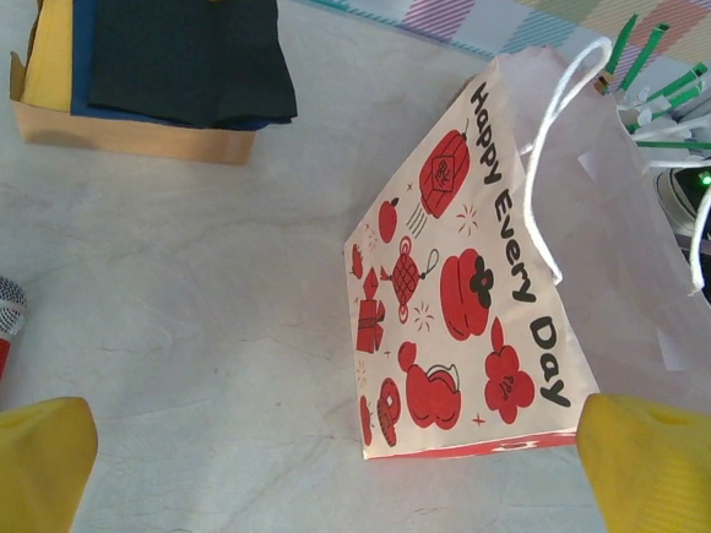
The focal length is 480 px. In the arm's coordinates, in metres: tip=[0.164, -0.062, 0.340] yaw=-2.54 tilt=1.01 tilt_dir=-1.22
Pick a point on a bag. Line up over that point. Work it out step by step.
Bag: at (492, 349)
Going straight down, the gripper lands at: (176, 488)
Offset right in the picture ≈ 0.133 m
Offset up in the picture ≈ 0.058 m
Picture right, in the arm's axes = (cos(yaw), sin(yaw)) = (cos(-2.54), sin(-2.54)) = (-0.824, -0.566)
Picture up, in the arm's axes = (-sin(yaw), cos(yaw)) = (0.566, -0.824)
Move = offset right × picture right + offset up × picture up = 0.133 × (-0.824, -0.566) + 0.058 × (0.566, -0.824) = (-0.077, -0.123) m
Target = tip + move = (0.164, -0.062) + (-0.077, -0.123) = (0.087, -0.185) m
Length of the move = √((-0.077)² + (-0.123)²) = 0.145 m
Lined up to begin with (within 0.02 m)? 0.145 ≥ 0.02, so no
